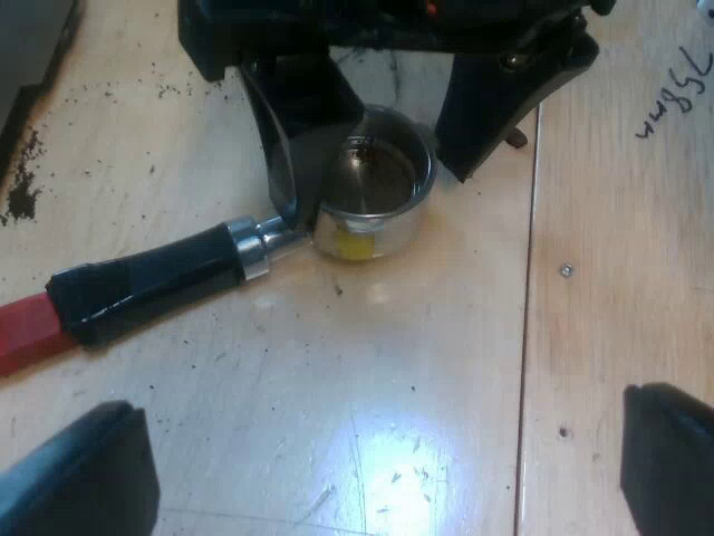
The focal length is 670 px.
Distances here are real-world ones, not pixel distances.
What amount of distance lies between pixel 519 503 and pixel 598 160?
0.537 ft

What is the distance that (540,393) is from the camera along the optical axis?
0.277 m

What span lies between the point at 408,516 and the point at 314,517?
0.036 metres

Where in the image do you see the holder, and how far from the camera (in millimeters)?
(391, 223), 263 millimeters

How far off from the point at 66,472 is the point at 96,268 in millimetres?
188

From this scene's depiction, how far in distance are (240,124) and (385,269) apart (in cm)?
10.3

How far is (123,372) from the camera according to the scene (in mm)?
277

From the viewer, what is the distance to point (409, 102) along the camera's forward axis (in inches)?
13.15

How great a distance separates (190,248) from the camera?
0.272m

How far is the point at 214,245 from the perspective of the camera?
0.273m

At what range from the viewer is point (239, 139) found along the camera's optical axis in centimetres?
32.3

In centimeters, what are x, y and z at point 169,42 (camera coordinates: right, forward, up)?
(-10.0, 34.5, 12.3)

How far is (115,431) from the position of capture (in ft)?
0.341

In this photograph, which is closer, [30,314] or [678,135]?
[30,314]

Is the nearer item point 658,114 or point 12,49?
point 12,49

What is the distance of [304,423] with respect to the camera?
270 millimetres

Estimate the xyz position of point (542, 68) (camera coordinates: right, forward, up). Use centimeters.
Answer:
(5.7, 21.9, 6.9)

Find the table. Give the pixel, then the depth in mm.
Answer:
[423,380], 278 mm

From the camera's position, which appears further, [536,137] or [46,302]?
[536,137]

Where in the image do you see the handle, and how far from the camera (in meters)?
(156,279), 0.266 meters
